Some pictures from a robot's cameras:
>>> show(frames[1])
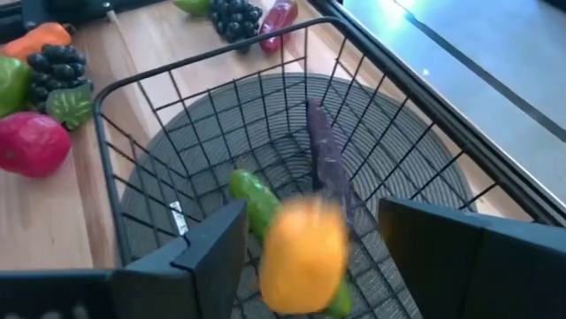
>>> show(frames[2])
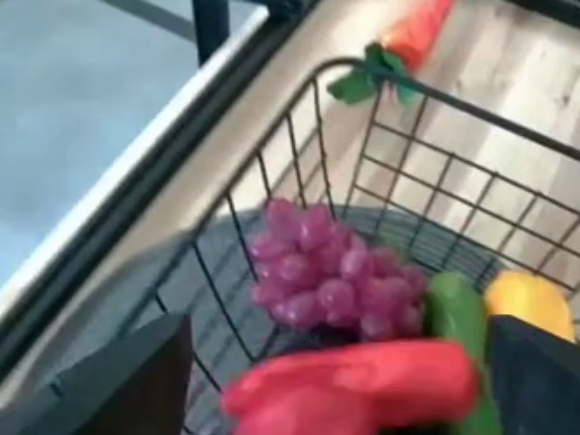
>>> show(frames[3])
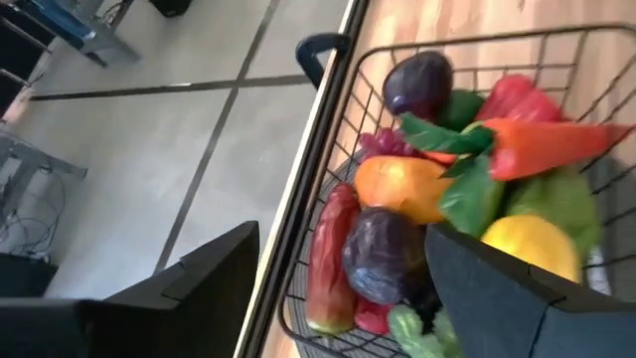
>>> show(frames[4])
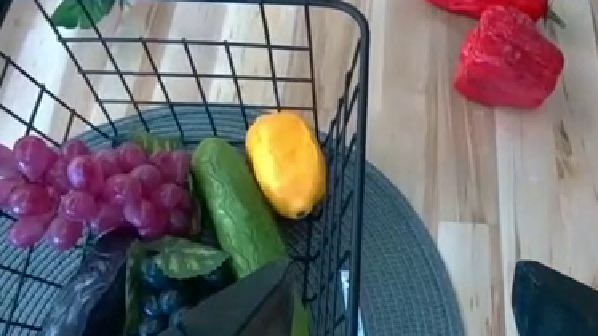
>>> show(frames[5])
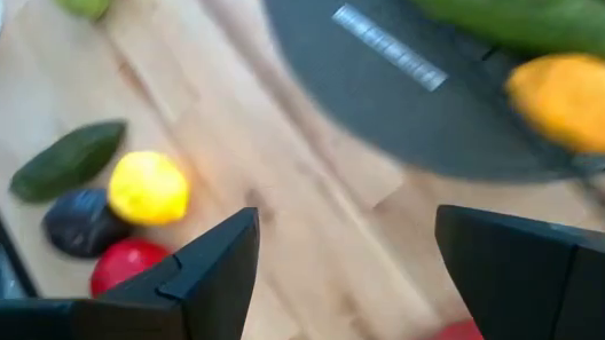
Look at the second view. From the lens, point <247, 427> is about 222mm away.
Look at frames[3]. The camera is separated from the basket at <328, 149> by 433mm.
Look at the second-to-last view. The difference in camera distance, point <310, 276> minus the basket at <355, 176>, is 107mm.
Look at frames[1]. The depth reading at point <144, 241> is 279mm.
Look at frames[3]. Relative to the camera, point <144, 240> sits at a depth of 1836mm.
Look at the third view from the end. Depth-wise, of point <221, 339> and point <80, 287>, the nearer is point <221, 339>.
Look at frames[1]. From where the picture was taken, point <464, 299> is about 63mm away.
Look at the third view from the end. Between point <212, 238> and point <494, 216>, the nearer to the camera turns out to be point <494, 216>.
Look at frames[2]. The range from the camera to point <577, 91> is 466mm.
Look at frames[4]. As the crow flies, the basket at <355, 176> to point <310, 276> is 128mm.
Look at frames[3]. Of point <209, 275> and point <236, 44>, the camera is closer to point <209, 275>.
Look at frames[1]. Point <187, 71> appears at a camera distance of 405mm.
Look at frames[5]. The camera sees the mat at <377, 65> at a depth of 275mm.
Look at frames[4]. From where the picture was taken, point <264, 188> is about 332mm away.
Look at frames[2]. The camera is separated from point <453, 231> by 367mm.
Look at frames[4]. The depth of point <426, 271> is 334mm.
